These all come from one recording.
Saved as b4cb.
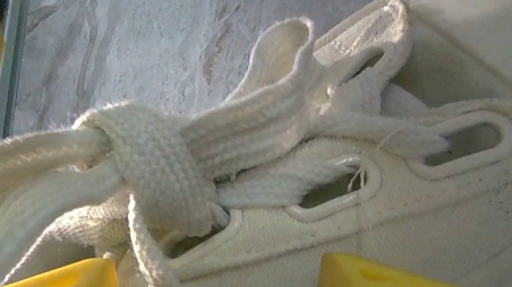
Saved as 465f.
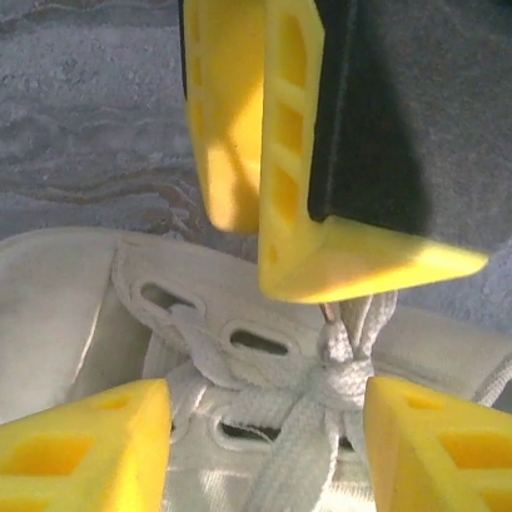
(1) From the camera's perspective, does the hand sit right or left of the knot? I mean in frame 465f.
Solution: Left
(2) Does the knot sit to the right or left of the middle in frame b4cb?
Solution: Left
